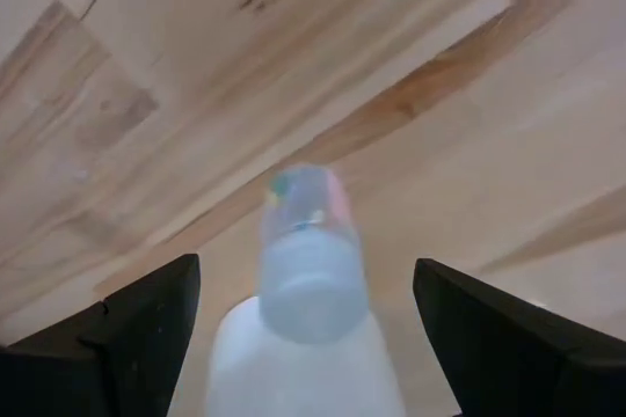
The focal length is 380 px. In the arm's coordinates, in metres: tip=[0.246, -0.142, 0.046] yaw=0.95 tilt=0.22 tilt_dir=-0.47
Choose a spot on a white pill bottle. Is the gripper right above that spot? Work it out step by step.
White pill bottle: pixel (304, 336)
Where the gripper would land: (313, 277)
Error right in the image ≈ -0.002 m
Error up in the image ≈ -0.021 m
Image right, in the arm's axes = (cos(yaw), sin(yaw)) = (cos(0.95), sin(0.95)) = (0.582, 0.813)
Image up, in the arm's axes = (-sin(yaw), cos(yaw)) = (-0.813, 0.582)
Move = error right · image right + error up · image up = -0.002 · (0.582, 0.813) + (-0.021) · (-0.813, 0.582) = (0.016, -0.014) m
Goal = tip + move = (0.246, -0.142) + (0.016, -0.014) = (0.262, -0.156) m
Length of the move = √(0.016² + (-0.014)²) = 0.021 m
Lined up (within 0.02 m)? 0.021 ≥ 0.02, so no
